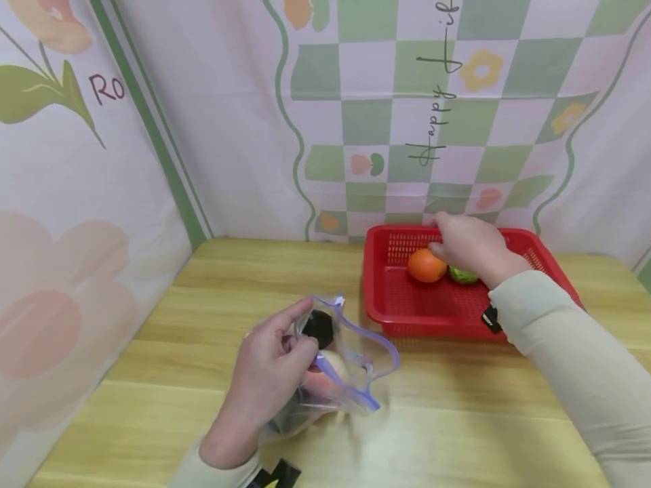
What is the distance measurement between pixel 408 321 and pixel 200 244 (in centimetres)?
55.7

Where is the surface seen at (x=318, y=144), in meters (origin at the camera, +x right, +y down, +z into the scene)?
(-0.013, -0.206, 0.608)

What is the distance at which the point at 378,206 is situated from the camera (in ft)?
2.302

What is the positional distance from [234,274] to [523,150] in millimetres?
640

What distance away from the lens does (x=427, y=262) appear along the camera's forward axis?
0.633 meters

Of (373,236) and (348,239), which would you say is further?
(348,239)

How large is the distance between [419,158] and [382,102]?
0.134 metres

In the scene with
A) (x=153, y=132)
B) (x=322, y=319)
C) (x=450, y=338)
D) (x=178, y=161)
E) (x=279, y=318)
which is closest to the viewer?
(x=279, y=318)

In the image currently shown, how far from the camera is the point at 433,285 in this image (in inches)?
26.68

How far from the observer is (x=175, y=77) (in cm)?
55.9

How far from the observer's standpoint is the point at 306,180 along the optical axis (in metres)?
0.677

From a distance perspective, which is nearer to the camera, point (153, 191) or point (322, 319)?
point (322, 319)

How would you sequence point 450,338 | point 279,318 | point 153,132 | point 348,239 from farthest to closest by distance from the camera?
point 348,239, point 153,132, point 450,338, point 279,318

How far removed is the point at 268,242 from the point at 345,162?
0.336m

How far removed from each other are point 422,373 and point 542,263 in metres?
0.318

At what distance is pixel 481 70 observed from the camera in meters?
0.462

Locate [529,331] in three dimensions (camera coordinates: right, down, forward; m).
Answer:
(0.212, 0.101, 0.321)

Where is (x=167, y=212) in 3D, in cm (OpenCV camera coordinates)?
(-31.0, -6.9, 66.6)

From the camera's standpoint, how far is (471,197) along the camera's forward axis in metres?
0.639

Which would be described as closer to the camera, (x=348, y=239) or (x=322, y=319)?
(x=322, y=319)

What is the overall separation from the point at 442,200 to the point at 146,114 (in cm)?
59.7

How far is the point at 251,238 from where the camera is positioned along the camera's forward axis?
33.32 inches

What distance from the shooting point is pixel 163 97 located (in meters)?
0.593
